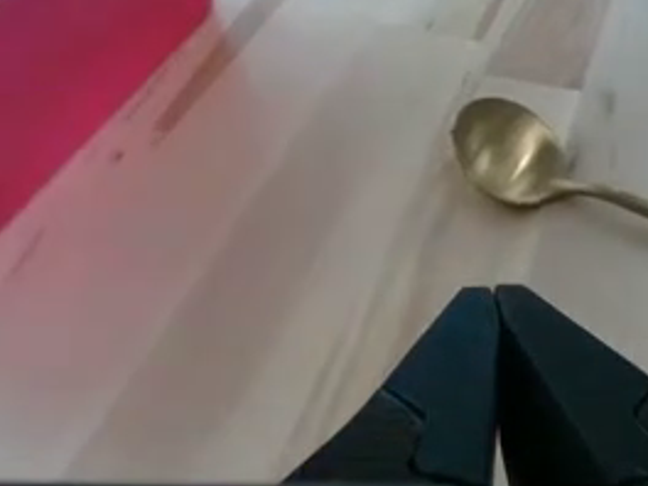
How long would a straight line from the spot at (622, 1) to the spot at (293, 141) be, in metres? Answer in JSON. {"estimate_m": 0.159}
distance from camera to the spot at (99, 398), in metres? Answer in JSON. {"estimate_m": 0.214}
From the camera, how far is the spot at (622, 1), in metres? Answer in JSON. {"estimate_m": 0.321}
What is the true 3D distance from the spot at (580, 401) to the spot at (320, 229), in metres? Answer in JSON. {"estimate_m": 0.179}
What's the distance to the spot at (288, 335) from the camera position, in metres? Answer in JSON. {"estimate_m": 0.221}
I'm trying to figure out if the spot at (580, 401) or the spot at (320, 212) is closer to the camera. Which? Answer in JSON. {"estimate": "spot at (580, 401)"}
